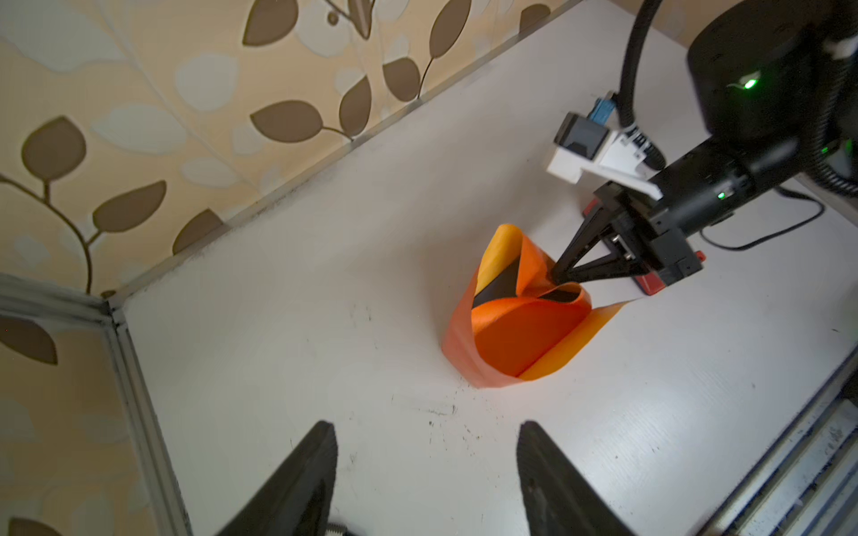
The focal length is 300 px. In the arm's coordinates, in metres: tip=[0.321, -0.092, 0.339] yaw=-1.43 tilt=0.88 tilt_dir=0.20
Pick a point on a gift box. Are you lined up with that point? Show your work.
Gift box: pixel (498, 282)
Where the gripper would land if it went straight down: (441, 415)
Error right in the picture ≈ 0.058 m
Error up in the picture ≈ 0.108 m
Picture right, in the arm's axes = (cos(yaw), sin(yaw)) = (cos(-1.43), sin(-1.43)) = (0.140, -0.990)
Picture up, in the arm's axes = (-sin(yaw), cos(yaw)) = (0.990, 0.140)
Move = error right × picture right + error up × picture up = 0.058 × (0.140, -0.990) + 0.108 × (0.990, 0.140) = (0.115, -0.042) m
Goal = tip + move = (0.321, -0.092) + (0.115, -0.042) = (0.436, -0.134) m
Distance to move = √(0.115² + (-0.042)²) = 0.122 m
Lined up (within 0.02 m)? 0.122 ≥ 0.02, so no
